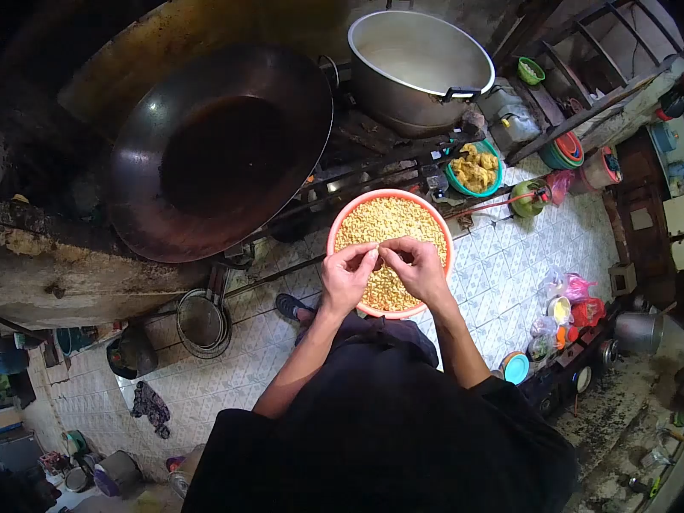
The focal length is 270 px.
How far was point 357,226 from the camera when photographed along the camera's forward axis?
29.85 inches

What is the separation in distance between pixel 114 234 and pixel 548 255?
8.462 feet

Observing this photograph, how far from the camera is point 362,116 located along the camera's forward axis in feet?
2.825

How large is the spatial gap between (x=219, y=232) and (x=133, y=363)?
127.0cm

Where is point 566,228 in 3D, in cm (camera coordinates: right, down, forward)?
(186.9, -24.6, 161.2)

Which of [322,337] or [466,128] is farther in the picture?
[466,128]

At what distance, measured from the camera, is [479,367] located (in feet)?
1.208

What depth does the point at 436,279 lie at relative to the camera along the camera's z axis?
369mm

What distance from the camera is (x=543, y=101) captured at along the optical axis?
1.141 meters

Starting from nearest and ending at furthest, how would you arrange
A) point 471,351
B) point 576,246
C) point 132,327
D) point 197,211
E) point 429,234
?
point 471,351 < point 429,234 < point 197,211 < point 132,327 < point 576,246

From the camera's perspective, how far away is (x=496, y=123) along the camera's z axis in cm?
151.1

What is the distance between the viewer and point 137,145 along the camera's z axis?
799mm

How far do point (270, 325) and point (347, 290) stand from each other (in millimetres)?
1239

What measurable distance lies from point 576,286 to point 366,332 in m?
1.902

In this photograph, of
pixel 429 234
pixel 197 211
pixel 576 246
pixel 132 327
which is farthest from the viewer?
pixel 576 246

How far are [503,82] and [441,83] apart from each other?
1145 mm

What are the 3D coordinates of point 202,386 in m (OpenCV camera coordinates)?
(-0.929, 0.854, 1.416)

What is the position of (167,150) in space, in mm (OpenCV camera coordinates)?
(-741, -450, 873)

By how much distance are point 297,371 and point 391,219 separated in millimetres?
530

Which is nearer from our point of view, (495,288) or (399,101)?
(399,101)

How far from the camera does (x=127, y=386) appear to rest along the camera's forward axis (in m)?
1.366

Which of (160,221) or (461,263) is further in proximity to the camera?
(461,263)

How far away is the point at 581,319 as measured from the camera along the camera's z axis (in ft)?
4.447
